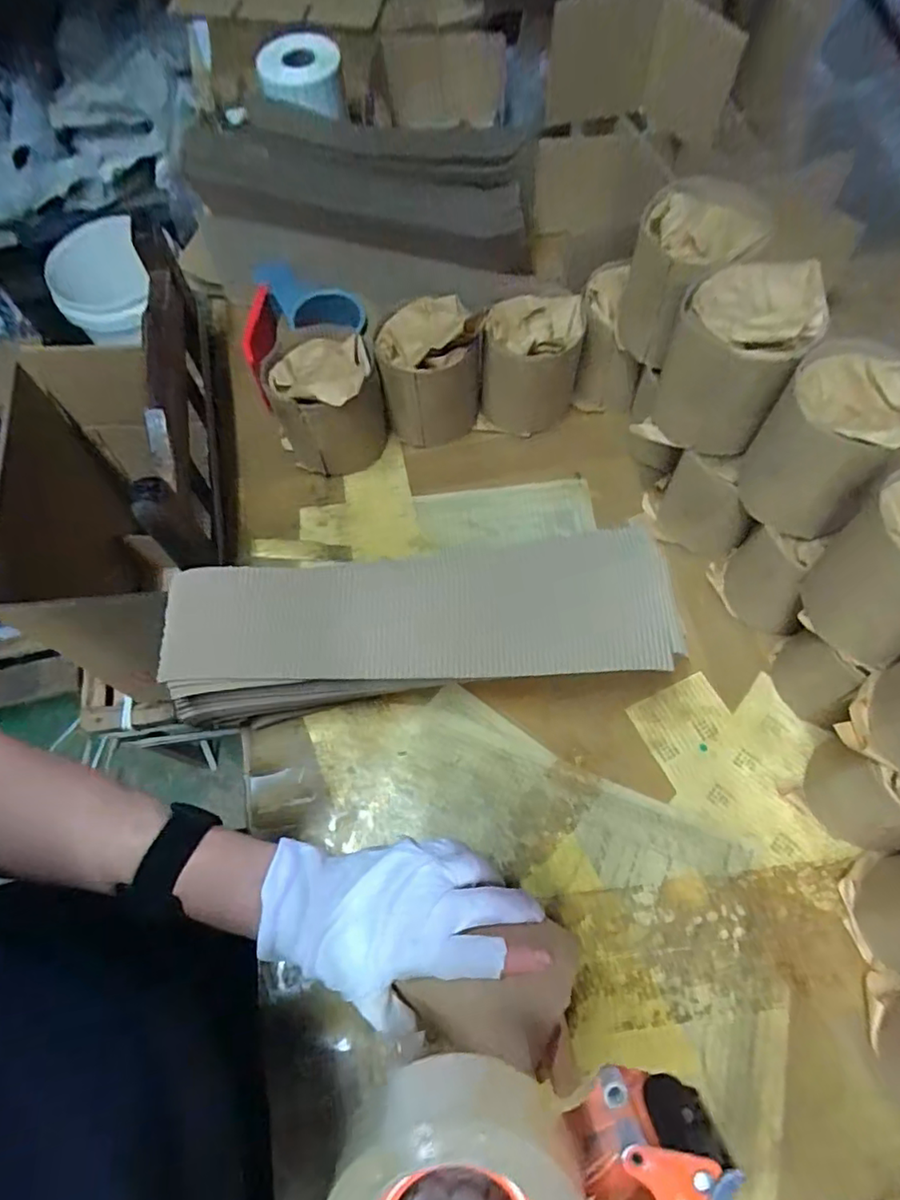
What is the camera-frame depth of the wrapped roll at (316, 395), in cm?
57.0
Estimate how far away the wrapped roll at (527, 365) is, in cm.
57.6
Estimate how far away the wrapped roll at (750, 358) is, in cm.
44.7
